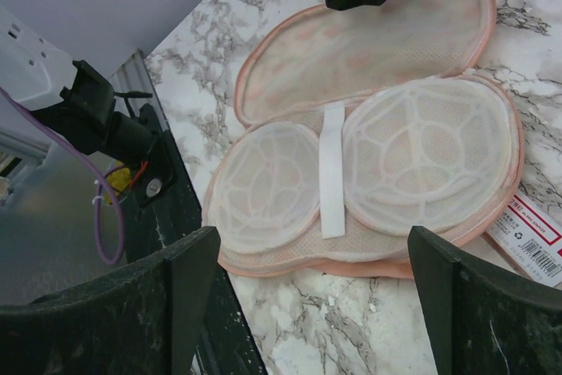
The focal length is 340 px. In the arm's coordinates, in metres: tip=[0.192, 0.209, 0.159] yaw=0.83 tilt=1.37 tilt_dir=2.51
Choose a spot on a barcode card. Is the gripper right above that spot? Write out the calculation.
Barcode card: pixel (549, 255)
Going straight down, the gripper lands at: (401, 287)
Error right in the image ≈ 0.103 m
Error up in the image ≈ 0.007 m
Image right, in the arm's axes = (cos(yaw), sin(yaw)) = (cos(0.83), sin(0.83)) = (0.675, 0.738)
Image up, in the arm's axes = (-sin(yaw), cos(yaw)) = (-0.738, 0.675)
Move = error right × image right + error up × image up = 0.103 × (0.675, 0.738) + 0.007 × (-0.738, 0.675) = (0.064, 0.081) m
New position = tip + move = (0.192, 0.209) + (0.064, 0.081) = (0.256, 0.290) m
Length of the move = √(0.064² + 0.081²) = 0.103 m
Lined up (within 0.02 m)? 0.103 ≥ 0.02, so no
